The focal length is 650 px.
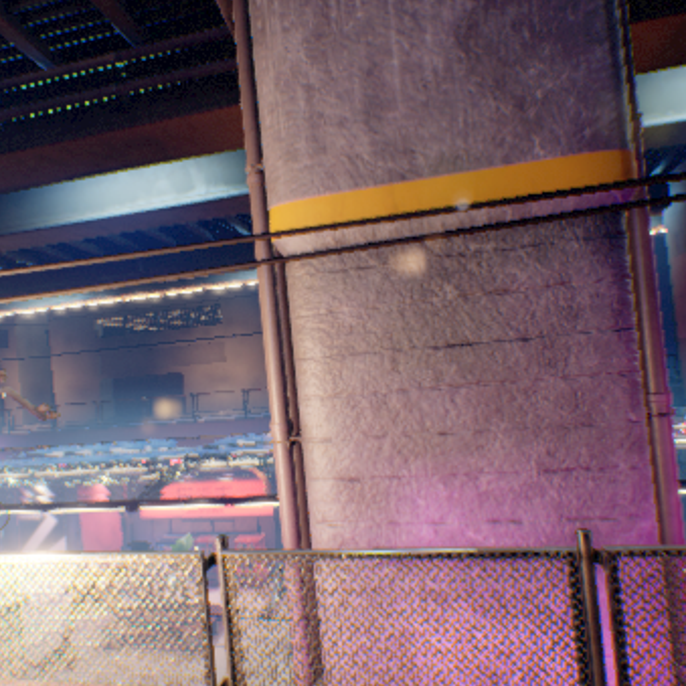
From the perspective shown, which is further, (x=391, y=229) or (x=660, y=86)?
(x=660, y=86)

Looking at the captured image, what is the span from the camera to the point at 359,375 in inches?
241

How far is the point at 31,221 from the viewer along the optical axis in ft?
56.5

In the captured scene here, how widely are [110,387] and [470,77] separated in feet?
172

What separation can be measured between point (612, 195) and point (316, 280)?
2639 mm

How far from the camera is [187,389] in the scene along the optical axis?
5086 cm

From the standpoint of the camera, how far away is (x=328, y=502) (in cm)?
620

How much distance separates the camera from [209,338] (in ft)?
166

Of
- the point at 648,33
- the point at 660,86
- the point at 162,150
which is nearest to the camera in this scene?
the point at 648,33

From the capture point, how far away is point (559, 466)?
586cm

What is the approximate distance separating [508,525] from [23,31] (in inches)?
407

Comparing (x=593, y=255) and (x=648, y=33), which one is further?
(x=648, y=33)

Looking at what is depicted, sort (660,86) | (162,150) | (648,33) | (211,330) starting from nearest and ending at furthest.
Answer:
1. (648,33)
2. (162,150)
3. (660,86)
4. (211,330)

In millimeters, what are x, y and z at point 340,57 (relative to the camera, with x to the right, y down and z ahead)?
(-51, -2660, 6096)

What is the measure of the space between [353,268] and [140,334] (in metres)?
48.4

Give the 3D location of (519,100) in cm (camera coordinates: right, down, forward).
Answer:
(149, -211, 585)

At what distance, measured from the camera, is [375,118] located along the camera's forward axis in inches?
238

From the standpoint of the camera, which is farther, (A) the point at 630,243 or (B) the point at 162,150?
(B) the point at 162,150

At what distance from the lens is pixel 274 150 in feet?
20.6

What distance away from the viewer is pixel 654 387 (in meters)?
6.51

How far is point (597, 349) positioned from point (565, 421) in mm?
680

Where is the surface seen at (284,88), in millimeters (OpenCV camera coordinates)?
(-593, -2446, 6209)

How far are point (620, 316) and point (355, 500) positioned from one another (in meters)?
2.83
